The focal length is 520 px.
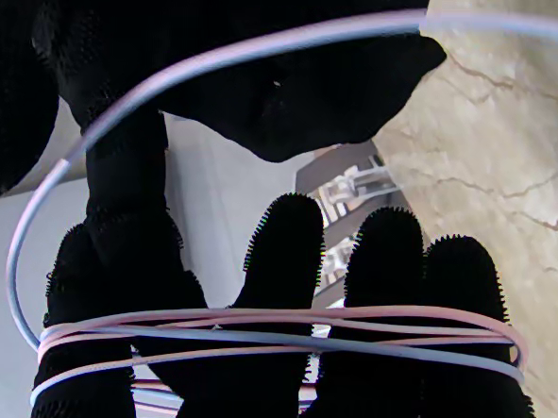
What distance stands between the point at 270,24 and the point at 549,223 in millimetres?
263

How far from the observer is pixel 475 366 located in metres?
0.111

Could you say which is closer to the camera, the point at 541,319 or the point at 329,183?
the point at 541,319

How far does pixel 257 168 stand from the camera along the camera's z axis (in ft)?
2.487

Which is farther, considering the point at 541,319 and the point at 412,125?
the point at 412,125

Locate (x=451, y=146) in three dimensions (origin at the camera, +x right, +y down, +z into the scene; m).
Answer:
(0.141, -0.053, 0.447)

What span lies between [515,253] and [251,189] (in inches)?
15.69

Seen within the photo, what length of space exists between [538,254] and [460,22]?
0.164m

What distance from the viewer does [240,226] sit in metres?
0.688

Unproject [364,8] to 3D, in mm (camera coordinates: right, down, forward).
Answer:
(22, -53, 136)

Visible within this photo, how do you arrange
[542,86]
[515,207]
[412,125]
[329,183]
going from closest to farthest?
[542,86] < [515,207] < [412,125] < [329,183]

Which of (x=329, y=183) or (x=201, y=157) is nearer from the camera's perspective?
(x=329, y=183)

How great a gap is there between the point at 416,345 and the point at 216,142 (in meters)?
0.718

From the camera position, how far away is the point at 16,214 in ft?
2.445

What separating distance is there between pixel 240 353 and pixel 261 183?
637mm

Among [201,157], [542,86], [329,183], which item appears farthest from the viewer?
[201,157]

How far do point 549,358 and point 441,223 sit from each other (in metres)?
0.169

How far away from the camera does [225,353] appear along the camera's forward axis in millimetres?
102

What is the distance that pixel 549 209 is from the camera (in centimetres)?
33.3

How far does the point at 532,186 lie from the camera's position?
0.343 meters

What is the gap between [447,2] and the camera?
0.370m

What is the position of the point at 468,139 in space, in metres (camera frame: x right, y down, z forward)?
(0.142, -0.054, 0.410)

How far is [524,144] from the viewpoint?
337 millimetres
